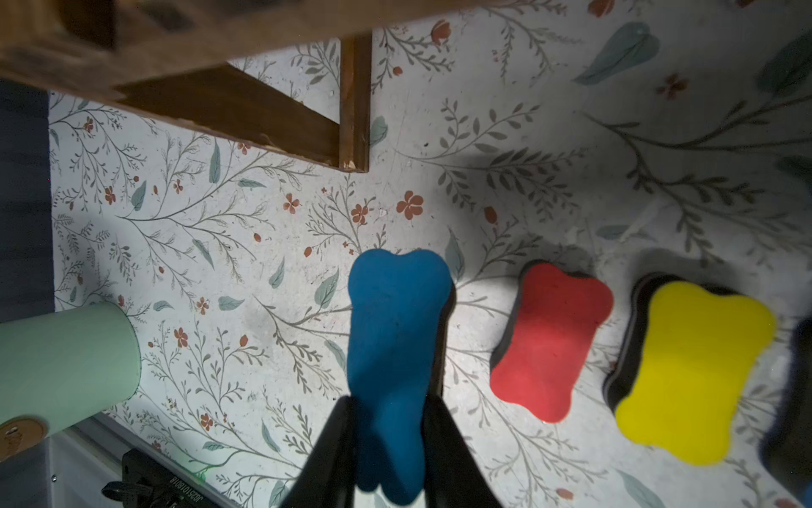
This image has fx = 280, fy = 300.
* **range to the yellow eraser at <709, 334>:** 11.8 centimetres
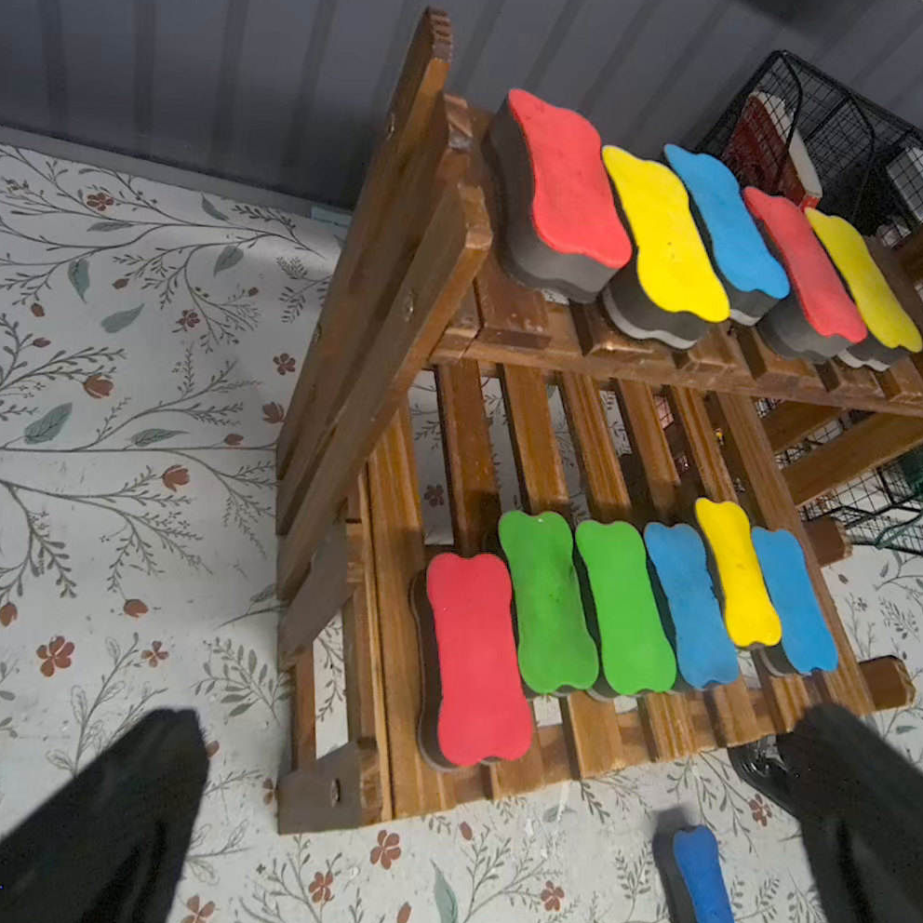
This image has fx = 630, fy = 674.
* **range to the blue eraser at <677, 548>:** 30.1 centimetres
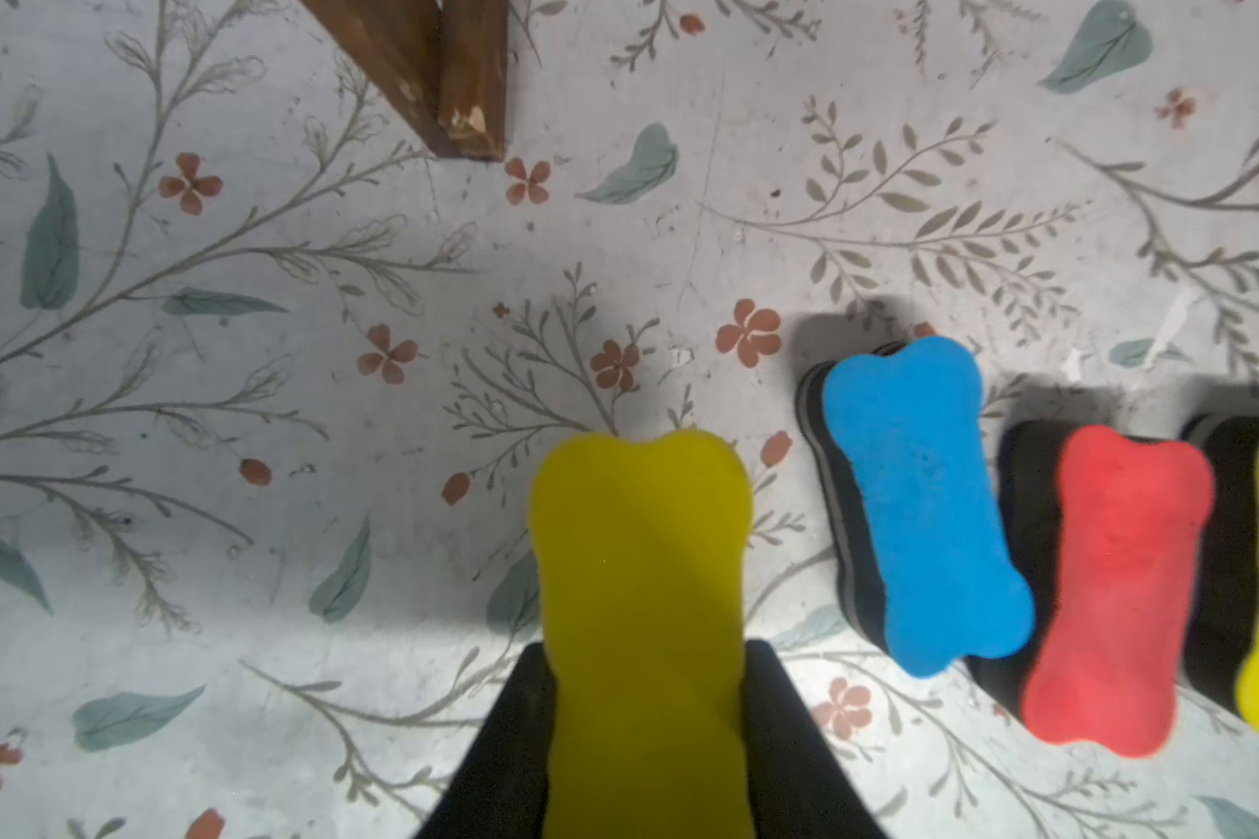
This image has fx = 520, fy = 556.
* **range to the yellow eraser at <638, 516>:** 8.5 centimetres
